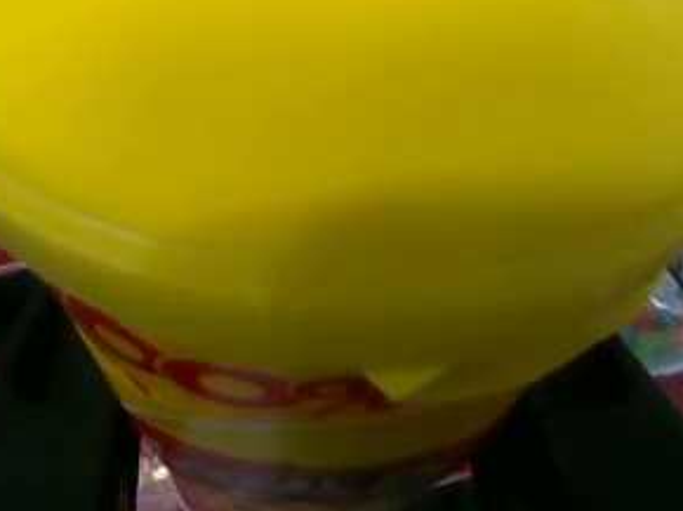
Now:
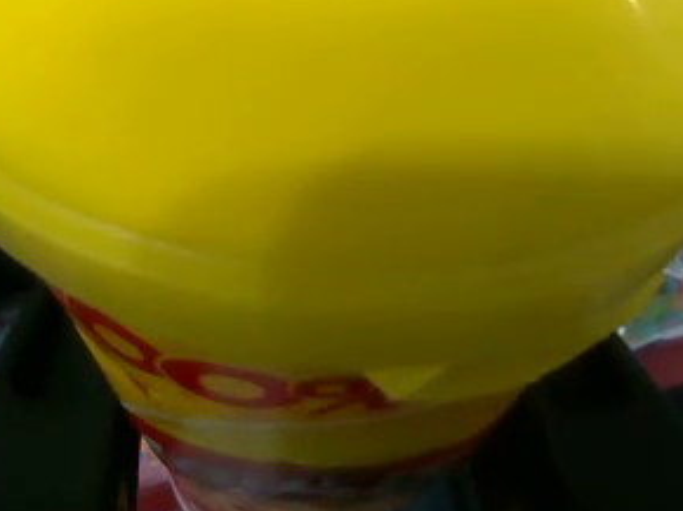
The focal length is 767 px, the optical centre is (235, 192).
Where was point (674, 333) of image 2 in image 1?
[672, 369]
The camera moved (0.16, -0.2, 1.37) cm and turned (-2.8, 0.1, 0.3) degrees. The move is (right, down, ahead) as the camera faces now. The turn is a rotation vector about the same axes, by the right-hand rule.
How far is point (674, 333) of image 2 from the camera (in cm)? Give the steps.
Same point in image 1: (672, 369)
Lens distortion: small
Without the rotation = (672, 369) rotated by (2.8, -0.1, -0.3) degrees = (667, 328)
Disparity in x = 667 - 674 = -7 px, too small to triangulate
Estimated depth ≈ 64.8 cm
